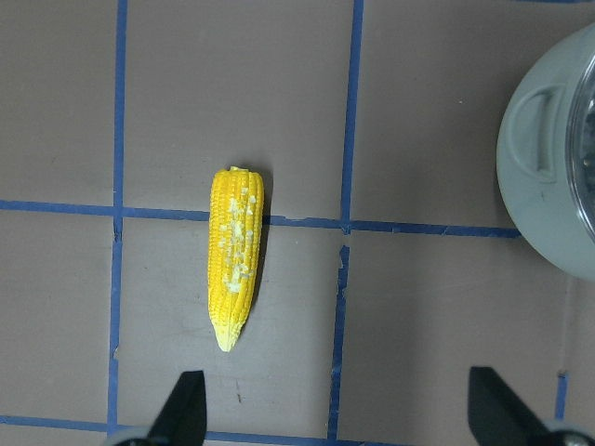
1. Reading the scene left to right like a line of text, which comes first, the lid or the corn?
the corn
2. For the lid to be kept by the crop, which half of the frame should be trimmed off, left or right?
left
